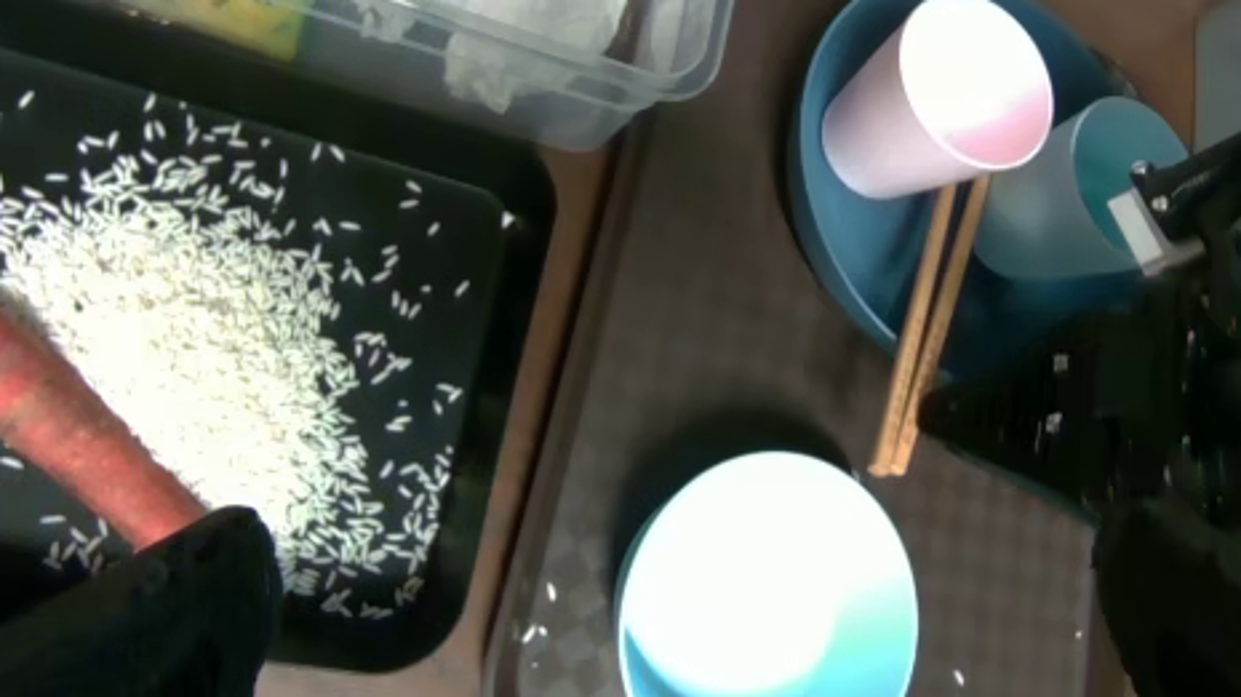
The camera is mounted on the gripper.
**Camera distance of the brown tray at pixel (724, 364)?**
37.8 centimetres

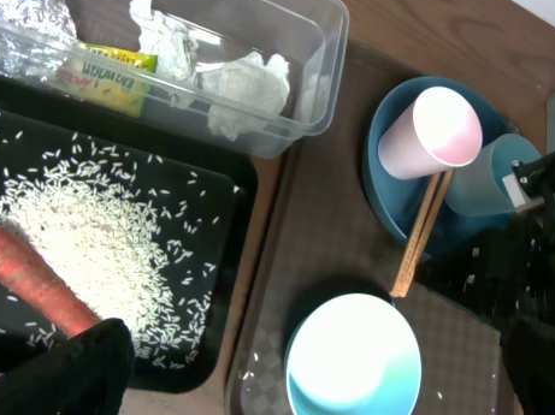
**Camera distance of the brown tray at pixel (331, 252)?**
37.8 centimetres

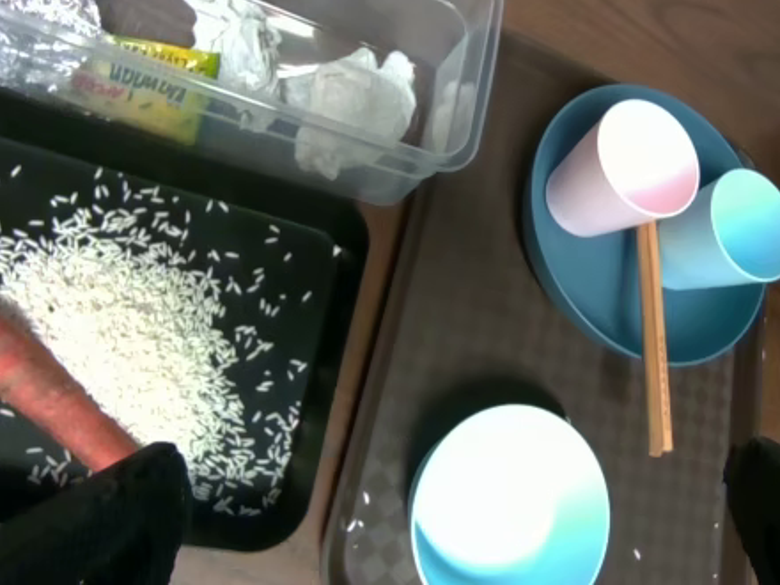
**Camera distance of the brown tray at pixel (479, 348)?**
37.7 centimetres

